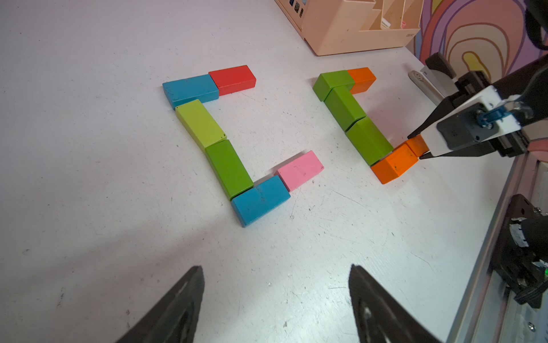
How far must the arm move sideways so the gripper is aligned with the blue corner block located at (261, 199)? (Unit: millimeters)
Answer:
left: 14 millimeters
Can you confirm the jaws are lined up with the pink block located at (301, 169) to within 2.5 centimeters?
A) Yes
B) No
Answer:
B
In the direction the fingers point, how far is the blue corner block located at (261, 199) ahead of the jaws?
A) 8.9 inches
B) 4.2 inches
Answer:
B
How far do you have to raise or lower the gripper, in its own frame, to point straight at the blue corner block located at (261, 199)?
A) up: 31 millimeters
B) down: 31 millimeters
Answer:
B
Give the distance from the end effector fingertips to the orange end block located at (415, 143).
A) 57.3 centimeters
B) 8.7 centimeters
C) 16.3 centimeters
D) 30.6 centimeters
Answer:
D
